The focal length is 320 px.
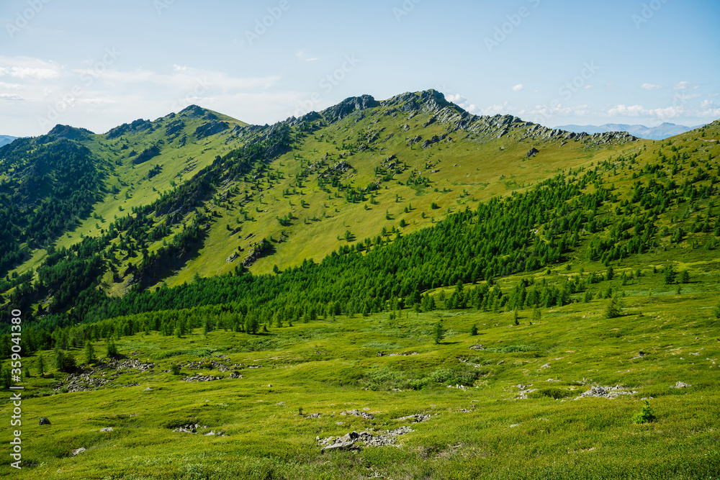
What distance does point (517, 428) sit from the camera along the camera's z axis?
28250 mm

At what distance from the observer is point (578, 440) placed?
79.8ft

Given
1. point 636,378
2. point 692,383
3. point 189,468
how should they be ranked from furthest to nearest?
1. point 636,378
2. point 692,383
3. point 189,468

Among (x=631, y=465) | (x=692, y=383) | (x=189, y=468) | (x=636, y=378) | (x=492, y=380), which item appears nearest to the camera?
(x=631, y=465)

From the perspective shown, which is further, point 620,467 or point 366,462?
point 366,462

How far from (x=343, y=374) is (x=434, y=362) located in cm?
2076

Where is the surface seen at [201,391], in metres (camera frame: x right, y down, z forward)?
(-34.71, 33.21, 70.12)

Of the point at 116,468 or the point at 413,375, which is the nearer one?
the point at 116,468

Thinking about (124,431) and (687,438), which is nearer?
(687,438)

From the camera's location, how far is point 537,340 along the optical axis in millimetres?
78750

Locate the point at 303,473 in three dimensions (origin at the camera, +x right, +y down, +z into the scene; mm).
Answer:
(-4570, 18921, 25938)

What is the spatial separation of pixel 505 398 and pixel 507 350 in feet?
115

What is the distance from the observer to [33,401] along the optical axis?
7619 cm

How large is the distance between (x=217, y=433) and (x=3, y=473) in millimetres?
19919

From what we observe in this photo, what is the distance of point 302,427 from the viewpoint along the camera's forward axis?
38.8 metres

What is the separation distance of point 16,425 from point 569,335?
10491 cm

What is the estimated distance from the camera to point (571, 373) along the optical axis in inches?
1993

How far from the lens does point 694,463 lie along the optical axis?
18.0 meters

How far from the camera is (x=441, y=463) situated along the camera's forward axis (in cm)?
2486

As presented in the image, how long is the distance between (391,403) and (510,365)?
92.3 ft

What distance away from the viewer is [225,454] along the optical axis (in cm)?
3027

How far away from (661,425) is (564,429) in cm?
632

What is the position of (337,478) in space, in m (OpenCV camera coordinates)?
(-1.76, 18.54, 24.95)
